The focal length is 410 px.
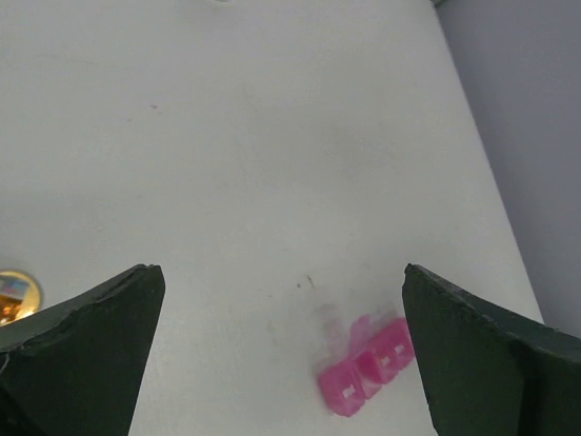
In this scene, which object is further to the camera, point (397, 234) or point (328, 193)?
point (397, 234)

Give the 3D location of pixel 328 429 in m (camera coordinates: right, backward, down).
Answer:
(0.035, -0.369, 0.190)

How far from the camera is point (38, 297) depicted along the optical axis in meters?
0.255

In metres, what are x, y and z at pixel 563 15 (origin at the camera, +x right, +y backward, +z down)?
(0.446, -0.682, -0.331)

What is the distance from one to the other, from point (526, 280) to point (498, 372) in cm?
71.4

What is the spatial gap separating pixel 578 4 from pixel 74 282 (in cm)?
81.8

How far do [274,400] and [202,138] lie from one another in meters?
0.238

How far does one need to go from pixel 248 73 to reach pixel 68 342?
398 millimetres

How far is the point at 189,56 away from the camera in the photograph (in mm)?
397

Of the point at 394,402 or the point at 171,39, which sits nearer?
the point at 171,39

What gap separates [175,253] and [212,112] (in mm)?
145

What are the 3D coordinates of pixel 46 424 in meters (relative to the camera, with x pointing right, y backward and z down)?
(-0.047, -0.077, 0.040)

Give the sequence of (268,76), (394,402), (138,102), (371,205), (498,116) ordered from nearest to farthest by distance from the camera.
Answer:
(138,102), (394,402), (268,76), (371,205), (498,116)

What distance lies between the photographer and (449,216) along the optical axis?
23.73 inches

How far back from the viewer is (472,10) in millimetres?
784

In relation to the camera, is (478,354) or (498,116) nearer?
(478,354)

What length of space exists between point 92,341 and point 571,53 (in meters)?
0.827

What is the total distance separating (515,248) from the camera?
705mm

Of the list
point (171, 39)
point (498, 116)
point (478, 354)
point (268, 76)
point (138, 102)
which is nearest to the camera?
point (478, 354)

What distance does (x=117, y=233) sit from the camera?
0.998 feet

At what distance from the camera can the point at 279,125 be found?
44.4 cm

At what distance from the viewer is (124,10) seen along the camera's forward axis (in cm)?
36.6

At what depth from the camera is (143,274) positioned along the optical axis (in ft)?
0.423
